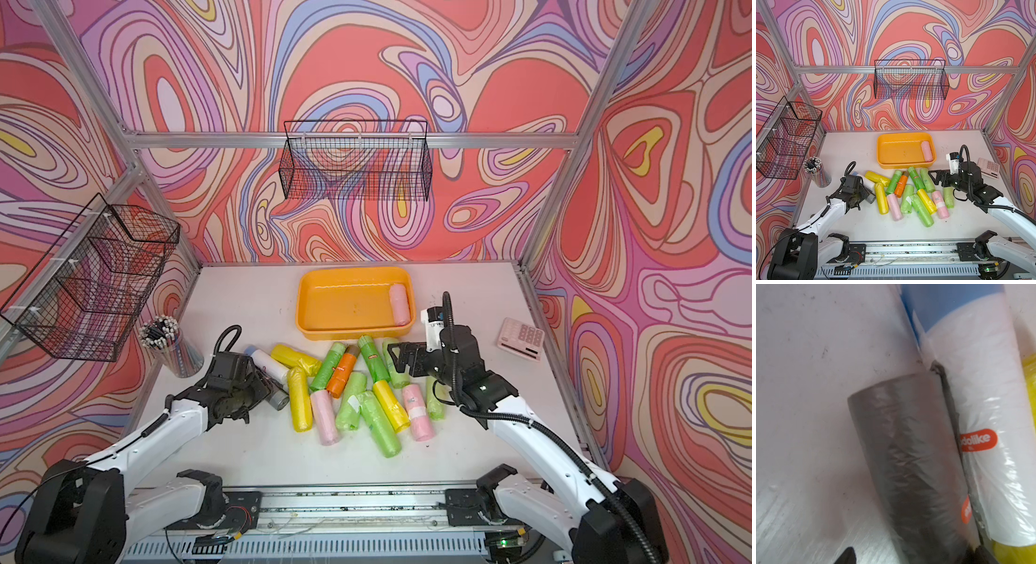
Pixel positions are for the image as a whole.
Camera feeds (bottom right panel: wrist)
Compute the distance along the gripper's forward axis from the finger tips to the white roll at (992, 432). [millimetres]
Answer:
Roughly 26 mm.
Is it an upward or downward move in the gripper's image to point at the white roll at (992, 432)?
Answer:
That's a move up.
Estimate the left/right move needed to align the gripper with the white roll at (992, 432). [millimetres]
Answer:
Just about 40 mm to the right.
